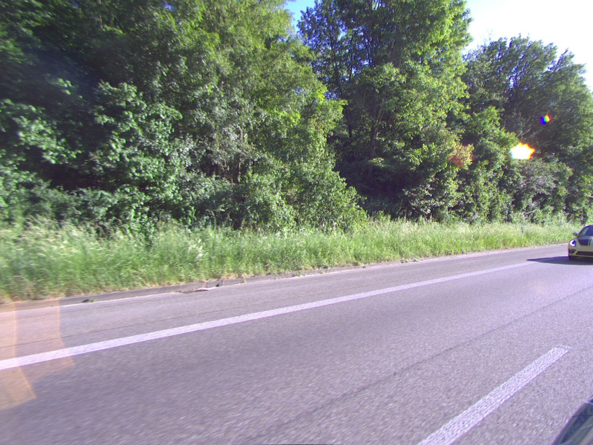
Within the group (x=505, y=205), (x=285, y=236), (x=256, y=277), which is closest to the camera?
(x=256, y=277)

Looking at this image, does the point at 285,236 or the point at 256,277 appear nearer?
the point at 256,277

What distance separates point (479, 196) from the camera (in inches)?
1022

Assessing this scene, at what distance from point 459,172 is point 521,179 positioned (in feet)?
30.7

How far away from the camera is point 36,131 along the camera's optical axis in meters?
9.43

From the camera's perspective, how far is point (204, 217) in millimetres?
12683

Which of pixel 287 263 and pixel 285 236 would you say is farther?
pixel 285 236

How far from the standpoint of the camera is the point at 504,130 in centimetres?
2984

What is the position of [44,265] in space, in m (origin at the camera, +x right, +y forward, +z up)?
(-4.69, 6.92, -0.77)

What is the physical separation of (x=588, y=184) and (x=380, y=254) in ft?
130

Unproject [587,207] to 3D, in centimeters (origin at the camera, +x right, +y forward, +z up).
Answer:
(3426, 4287, 166)

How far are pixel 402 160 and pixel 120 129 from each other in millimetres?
16510

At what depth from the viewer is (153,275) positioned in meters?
8.02

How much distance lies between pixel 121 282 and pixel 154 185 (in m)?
4.43

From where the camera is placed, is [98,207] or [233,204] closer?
[98,207]

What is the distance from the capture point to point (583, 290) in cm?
801

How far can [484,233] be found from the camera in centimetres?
1941

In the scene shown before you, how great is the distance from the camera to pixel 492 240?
19.2m

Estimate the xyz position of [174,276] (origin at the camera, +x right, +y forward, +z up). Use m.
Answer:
(-2.72, 8.28, -1.16)

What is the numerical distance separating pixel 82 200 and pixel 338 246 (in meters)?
7.59

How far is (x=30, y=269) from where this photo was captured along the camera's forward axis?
22.5 ft

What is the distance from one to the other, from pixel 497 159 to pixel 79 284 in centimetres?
2856

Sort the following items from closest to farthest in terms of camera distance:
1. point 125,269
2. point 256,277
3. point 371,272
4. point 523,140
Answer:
point 125,269 → point 256,277 → point 371,272 → point 523,140
